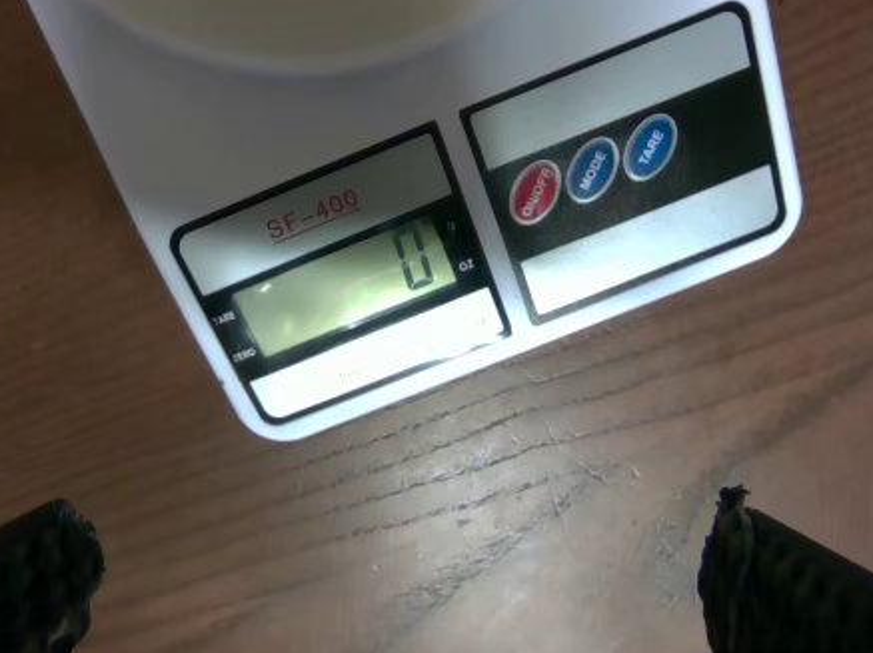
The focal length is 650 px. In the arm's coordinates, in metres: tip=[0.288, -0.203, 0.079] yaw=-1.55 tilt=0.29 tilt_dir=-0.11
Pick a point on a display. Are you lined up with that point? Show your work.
Display: at (392, 268)
Going straight down, the gripper lands at: (389, 399)
Error right in the picture ≈ 0.001 m
Error up in the picture ≈ 0.034 m
Picture right, in the arm's axes = (cos(yaw), sin(yaw)) = (cos(-1.55), sin(-1.55)) = (0.021, -1.000)
Picture up, in the arm's axes = (-sin(yaw), cos(yaw)) = (1.000, 0.021)
Move = error right × picture right + error up × picture up = 0.001 × (0.021, -1.000) + 0.034 × (1.000, 0.021) = (0.034, 0.000) m
Goal = tip + move = (0.288, -0.203) + (0.034, 0.000) = (0.322, -0.203) m
Distance to move = √(0.034² + 0.000²) = 0.034 m
Lined up (within 0.02 m)? 0.034 ≥ 0.02, so no
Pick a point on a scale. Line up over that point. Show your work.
Scale: at (420, 196)
Going straight down, the gripper lands at: (389, 399)
Error right in the picture ≈ 0.006 m
Error up in the picture ≈ 0.052 m
Picture right, in the arm's axes = (cos(yaw), sin(yaw)) = (cos(-1.55), sin(-1.55)) = (0.021, -1.000)
Picture up, in the arm's axes = (-sin(yaw), cos(yaw)) = (1.000, 0.021)
Move = error right × picture right + error up × picture up = 0.006 × (0.021, -1.000) + 0.052 × (1.000, 0.021) = (0.052, -0.005) m
Goal = tip + move = (0.288, -0.203) + (0.052, -0.005) = (0.340, -0.208) m
Distance to move = √(0.052² + (-0.005)²) = 0.052 m
Lined up before the move (within 0.02 m)? 0.052 ≥ 0.02, so no
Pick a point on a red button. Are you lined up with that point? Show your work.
Red button: at (534, 190)
Going straight down, the gripper lands at: (389, 399)
Error right in the picture ≈ 0.033 m
Error up in the picture ≈ 0.053 m
Picture right, in the arm's axes = (cos(yaw), sin(yaw)) = (cos(-1.55), sin(-1.55)) = (0.021, -1.000)
Picture up, in the arm's axes = (-sin(yaw), cos(yaw)) = (1.000, 0.021)
Move = error right × picture right + error up × picture up = 0.033 × (0.021, -1.000) + 0.053 × (1.000, 0.021) = (0.054, -0.032) m
Goal = tip + move = (0.288, -0.203) + (0.054, -0.032) = (0.342, -0.235) m
Distance to move = √(0.054² + (-0.032)²) = 0.063 m
Lined up (within 0.02 m)? 0.063 ≥ 0.02, so no
